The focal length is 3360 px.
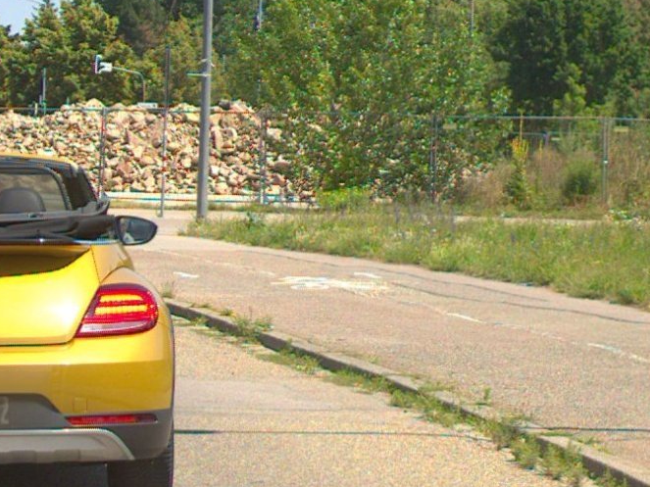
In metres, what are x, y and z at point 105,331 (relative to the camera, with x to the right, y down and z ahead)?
(-0.87, 0.35, 13.26)

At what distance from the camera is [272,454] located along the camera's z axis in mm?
16092

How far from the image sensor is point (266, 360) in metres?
22.6

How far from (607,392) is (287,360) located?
12.4 feet

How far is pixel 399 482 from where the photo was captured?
14.9m

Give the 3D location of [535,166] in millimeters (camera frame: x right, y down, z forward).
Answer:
(4443, -1618, 70952)

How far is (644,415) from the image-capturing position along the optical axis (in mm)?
18085

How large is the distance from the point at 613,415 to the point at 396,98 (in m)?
51.5

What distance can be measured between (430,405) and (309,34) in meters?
50.2

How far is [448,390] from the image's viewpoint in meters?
19.3

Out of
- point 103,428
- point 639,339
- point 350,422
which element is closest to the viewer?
point 103,428

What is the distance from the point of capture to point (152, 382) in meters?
12.4

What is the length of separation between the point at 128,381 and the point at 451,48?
56232mm

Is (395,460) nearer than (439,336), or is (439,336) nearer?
(395,460)

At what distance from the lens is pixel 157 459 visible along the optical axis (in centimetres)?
1237

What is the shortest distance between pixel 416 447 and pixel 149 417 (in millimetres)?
4249

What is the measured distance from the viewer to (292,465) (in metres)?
15.5

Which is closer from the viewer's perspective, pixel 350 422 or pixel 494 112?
pixel 350 422

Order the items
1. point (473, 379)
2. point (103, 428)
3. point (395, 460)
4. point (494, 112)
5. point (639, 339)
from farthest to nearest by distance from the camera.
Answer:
point (494, 112) > point (639, 339) > point (473, 379) > point (395, 460) > point (103, 428)

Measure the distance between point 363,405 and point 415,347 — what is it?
13.0ft

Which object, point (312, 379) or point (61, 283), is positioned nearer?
point (61, 283)

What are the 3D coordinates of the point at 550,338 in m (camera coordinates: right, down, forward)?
(1.62, 0.68, 24.20)

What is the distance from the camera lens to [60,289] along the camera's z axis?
490 inches
